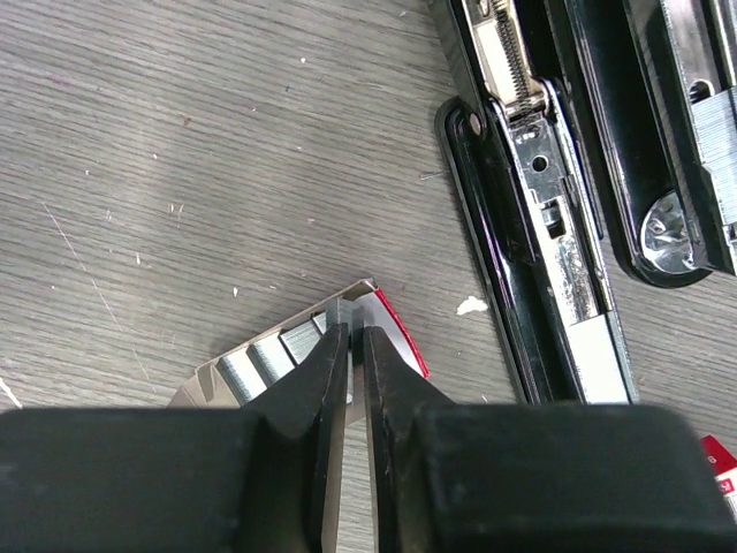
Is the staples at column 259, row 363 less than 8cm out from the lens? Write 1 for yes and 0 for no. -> 0
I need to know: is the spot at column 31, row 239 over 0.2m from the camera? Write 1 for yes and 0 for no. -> 0
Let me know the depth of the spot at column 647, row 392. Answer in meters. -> 0.169m.
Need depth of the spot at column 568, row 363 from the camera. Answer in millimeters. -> The depth is 135mm.
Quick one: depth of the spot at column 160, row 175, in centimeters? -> The camera is 14.6cm from the spot at column 160, row 175.
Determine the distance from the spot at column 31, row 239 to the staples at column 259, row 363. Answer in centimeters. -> It's about 8.8cm.
